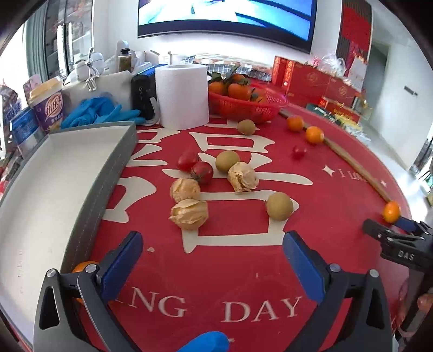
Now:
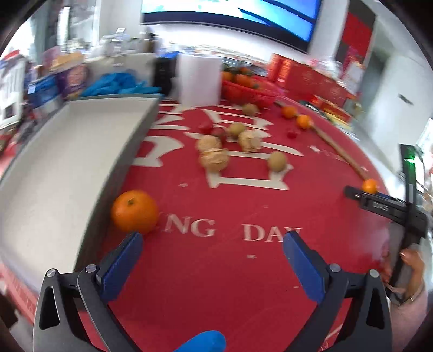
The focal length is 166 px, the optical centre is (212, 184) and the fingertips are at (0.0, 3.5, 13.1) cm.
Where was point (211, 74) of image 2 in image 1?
[196, 88]
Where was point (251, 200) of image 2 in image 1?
[238, 266]
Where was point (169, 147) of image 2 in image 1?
[140, 193]
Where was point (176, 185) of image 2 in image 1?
[143, 249]
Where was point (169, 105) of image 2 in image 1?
[151, 130]
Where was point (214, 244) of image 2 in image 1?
[184, 327]
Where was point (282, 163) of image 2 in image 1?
[283, 208]
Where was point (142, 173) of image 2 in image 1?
[108, 232]
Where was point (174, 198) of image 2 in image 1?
[140, 268]
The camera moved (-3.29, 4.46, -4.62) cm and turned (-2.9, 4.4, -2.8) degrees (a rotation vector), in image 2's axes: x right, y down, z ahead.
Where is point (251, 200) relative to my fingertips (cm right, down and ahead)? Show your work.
Same point in image 1: (238, 266)
Lens distortion: too large to triangulate
Estimated depth ≈ 17.1 cm
Right of the camera = (x − centre x) × depth / focal length = (251 − 212) × 17.1 / 166 = 4.0 cm
Down from the camera = (y − centre y) × depth / focal length = (200 − 184) × 17.1 / 166 = 1.6 cm
From the fingertips = (right, down, depth) − fingertips = (4.0, 1.6, 17.1) − (0.0, 3.5, 13.1) = (4.0, -1.9, 4.0) cm
Would the fingertips close on that exact spot? no
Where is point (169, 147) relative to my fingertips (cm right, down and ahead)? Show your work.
Same point in image 1: (140, 193)
Lens distortion: small
Corrected for the turn = (140, 193) rotated by (2.9, -4.4, 2.8) degrees = (124, 181)
Parallax in x = 124 − 169 = -45 px
Pixels from centre = 124 − 212 = -88 px
Depth = (focal length × move right − pixels from centre × move ahead) / parallax = (166 × (-3.29) − (-88) × (-4.62)) / (-45) = (-546.14 − 406.56) / (-45) = -952.7 / (-45) = 21.2 cm
Right of the camera ≈ -5.7 cm
Down from the camera ≈ -5.0 cm
From the fingertips = (right, down, depth) − fingertips = (-5.7, -5.0, 21.2) − (0.0, 3.5, 13.1) = (-5.7, -8.5, 8.1) cm
Would the fingertips close on that exact spot? no
